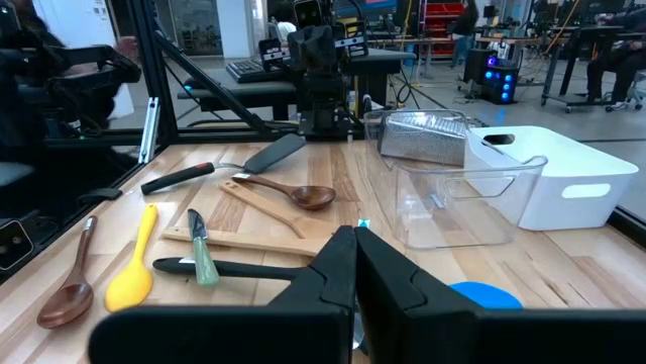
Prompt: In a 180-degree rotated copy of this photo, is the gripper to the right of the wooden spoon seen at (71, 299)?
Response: No

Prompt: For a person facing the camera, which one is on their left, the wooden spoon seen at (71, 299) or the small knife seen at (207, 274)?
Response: The small knife

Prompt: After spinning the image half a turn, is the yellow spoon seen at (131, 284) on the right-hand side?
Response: Yes

